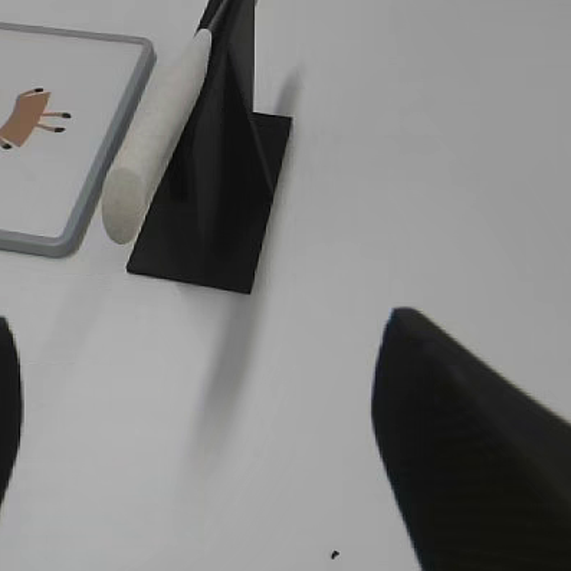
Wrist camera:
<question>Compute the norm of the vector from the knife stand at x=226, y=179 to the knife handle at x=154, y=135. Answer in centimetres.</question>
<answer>14.3 cm</answer>
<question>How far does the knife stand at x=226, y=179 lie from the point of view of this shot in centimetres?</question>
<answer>43.3 cm</answer>
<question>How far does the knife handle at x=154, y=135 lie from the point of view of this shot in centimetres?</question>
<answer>29.5 cm</answer>
